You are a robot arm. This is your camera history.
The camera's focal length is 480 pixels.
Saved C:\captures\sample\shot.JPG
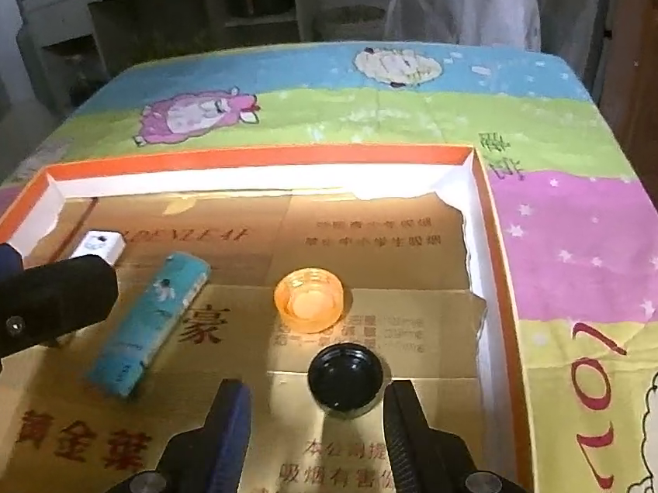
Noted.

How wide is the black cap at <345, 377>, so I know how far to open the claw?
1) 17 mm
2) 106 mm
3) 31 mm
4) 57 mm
3
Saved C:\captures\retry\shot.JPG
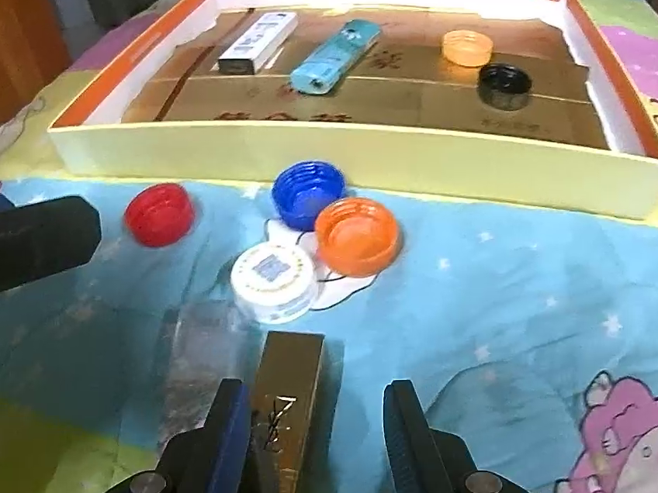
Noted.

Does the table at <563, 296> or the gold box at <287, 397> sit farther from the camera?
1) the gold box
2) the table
2
